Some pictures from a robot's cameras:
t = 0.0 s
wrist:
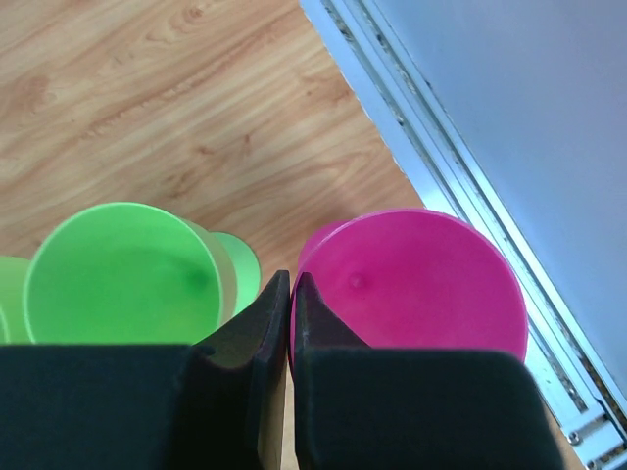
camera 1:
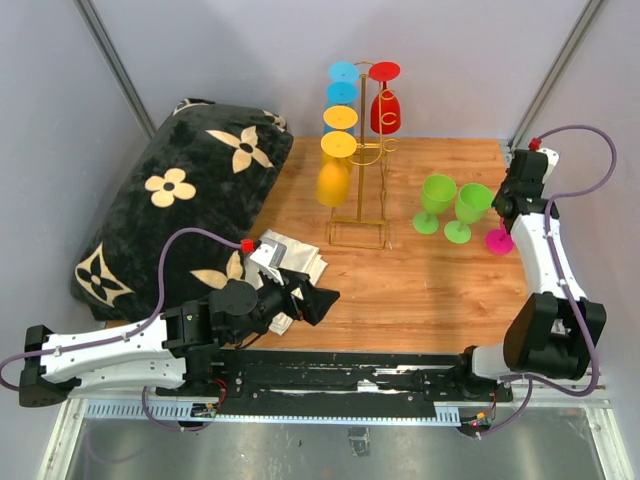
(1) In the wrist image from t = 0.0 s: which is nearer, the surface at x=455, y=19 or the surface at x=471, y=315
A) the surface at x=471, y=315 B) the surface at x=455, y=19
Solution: A)
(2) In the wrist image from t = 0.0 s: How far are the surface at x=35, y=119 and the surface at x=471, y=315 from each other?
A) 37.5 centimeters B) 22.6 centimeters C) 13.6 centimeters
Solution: A)
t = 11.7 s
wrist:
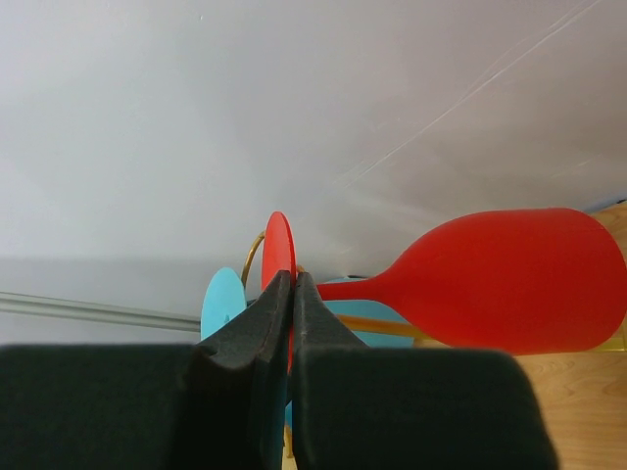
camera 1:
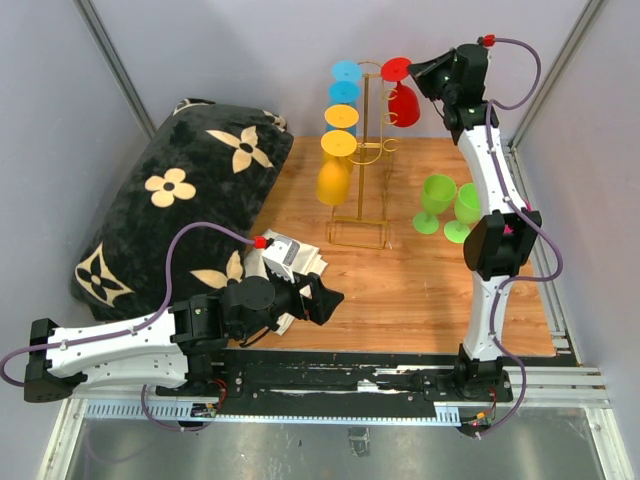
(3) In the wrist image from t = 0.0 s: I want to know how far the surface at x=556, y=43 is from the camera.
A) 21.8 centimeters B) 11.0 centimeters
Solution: A)
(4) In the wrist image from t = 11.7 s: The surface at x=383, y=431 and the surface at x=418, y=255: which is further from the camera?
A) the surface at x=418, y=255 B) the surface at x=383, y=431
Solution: A)
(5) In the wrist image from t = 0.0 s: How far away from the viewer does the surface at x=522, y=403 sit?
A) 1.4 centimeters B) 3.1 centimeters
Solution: B)
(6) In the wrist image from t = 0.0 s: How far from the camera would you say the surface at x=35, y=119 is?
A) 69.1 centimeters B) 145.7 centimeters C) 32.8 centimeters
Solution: C)
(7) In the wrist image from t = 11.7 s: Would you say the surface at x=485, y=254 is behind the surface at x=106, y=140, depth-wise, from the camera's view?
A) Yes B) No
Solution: B)
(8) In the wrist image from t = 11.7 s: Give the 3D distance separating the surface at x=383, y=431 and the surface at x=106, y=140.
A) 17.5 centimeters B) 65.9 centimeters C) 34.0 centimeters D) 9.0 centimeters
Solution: C)
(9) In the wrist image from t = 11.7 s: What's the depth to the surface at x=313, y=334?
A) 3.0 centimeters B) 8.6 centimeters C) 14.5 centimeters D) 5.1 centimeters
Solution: B)
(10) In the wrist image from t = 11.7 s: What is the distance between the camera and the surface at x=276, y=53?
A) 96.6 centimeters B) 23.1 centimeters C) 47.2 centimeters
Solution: B)
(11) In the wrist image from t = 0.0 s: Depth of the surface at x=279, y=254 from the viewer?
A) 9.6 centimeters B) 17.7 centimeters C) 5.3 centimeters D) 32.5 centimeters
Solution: D)
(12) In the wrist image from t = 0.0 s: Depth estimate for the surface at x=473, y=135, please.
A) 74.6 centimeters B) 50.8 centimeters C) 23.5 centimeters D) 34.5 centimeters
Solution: D)
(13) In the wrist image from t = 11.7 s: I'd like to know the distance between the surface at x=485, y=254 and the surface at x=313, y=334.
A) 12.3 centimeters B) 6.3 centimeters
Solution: A)
